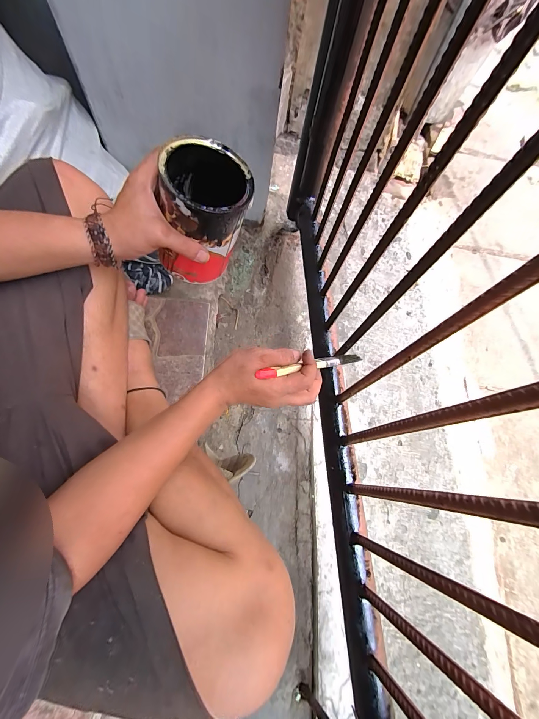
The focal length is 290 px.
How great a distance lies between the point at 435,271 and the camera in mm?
997

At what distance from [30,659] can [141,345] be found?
0.359 m

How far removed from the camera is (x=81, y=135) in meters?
0.537

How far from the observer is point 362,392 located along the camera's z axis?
692 mm

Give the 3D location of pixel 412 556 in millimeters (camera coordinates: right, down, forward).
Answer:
(296, 409, 607)

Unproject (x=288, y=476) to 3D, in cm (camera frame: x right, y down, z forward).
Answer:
(3.3, 21.5, 52.9)

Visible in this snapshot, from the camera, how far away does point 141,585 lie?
0.247m

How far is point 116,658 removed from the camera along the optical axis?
0.753ft

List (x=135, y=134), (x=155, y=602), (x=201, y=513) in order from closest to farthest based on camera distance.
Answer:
(x=155, y=602)
(x=201, y=513)
(x=135, y=134)

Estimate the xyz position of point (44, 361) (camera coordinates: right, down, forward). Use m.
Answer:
(-0.258, 0.003, 0.322)

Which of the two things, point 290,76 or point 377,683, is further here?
point 290,76

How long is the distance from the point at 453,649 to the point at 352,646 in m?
0.413

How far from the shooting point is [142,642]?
227mm

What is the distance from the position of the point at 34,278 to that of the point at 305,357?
323mm

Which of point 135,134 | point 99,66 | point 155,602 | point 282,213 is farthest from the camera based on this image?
point 282,213

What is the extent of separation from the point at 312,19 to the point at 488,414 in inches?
55.81

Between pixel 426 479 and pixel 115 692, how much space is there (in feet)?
2.202

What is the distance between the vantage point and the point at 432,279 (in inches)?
38.36

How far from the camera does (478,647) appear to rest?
61.2 cm

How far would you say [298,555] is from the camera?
0.485 m

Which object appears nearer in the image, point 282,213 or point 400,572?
point 400,572

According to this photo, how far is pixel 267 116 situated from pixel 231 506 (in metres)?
0.670

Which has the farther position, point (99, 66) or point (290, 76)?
point (290, 76)
